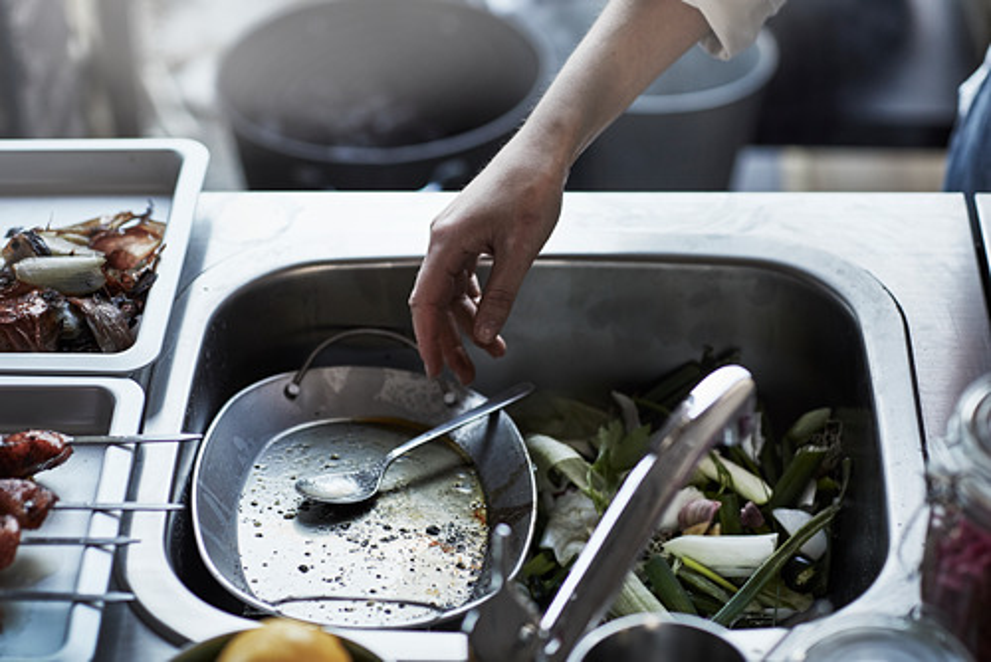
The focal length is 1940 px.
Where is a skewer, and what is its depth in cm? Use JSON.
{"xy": [119, 506], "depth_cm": 140.1}
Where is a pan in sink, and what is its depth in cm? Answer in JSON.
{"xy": [379, 534], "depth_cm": 152.3}
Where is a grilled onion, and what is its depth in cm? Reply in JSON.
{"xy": [62, 272], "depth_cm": 161.3}
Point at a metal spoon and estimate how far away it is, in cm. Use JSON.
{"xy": [375, 472], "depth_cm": 157.2}
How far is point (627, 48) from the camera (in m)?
1.665
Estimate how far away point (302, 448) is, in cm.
161.6
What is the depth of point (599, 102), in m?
1.654
